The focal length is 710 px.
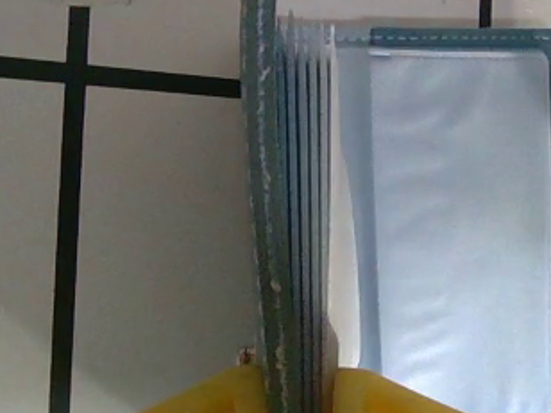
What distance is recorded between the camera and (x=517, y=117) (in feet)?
0.589

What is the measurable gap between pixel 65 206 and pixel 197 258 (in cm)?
2.9

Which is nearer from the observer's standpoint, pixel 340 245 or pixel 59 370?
pixel 59 370

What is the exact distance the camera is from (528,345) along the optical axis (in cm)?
18.4

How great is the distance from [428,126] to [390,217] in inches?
0.98

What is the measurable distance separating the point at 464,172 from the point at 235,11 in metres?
0.068

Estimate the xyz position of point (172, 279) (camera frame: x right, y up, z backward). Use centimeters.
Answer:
(-2.1, -1.5, -14.5)

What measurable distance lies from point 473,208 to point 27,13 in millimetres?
109

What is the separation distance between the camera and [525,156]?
0.179 meters

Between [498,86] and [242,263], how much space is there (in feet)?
0.264

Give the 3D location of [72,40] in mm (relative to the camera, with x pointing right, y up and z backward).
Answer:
(-39, 32, -133)

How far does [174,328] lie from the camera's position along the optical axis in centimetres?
14.6

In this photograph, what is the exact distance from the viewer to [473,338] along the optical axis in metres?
0.172

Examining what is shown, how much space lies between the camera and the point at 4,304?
0.431ft

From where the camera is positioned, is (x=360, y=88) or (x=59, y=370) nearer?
(x=59, y=370)

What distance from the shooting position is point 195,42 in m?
0.143

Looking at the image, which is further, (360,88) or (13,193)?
(360,88)

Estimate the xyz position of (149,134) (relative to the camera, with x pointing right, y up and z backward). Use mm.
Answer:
(-25, 14, -140)

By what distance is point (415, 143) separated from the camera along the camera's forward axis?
0.166 meters

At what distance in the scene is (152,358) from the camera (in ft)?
0.473
